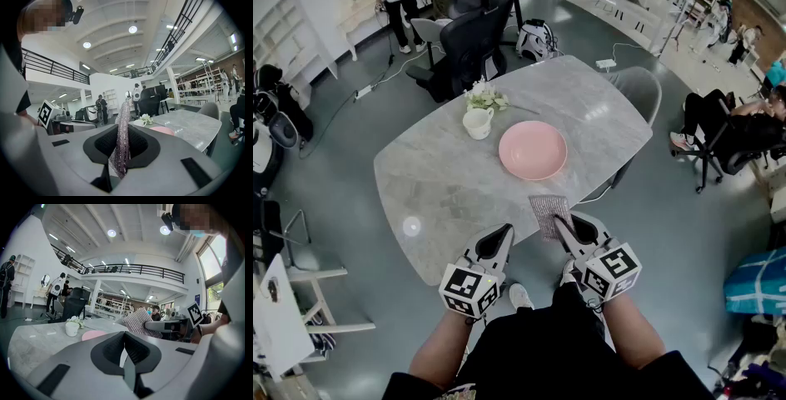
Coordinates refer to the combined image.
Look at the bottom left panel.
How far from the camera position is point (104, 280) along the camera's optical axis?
360.0 cm

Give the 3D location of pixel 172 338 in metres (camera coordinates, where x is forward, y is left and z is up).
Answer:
(0.120, -0.138, -0.100)

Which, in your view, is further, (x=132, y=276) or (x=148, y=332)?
(x=132, y=276)

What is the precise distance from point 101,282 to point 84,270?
2282 mm

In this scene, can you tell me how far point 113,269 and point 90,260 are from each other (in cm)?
255.3

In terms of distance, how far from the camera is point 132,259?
356.3 cm

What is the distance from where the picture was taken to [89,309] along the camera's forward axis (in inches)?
136.68

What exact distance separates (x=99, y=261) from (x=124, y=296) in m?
3.813

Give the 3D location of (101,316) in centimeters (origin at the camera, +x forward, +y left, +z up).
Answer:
(364.0, 145.3, -88.2)

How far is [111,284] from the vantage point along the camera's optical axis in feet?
14.373

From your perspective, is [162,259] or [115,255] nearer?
[162,259]

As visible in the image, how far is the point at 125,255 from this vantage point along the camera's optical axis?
3.470m

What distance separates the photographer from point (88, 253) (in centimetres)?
344.2

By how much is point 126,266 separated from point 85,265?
4.037 metres

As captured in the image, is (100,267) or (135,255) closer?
(135,255)

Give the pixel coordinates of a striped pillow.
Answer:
[140,322]

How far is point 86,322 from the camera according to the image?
656mm

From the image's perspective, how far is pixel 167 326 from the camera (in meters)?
0.127
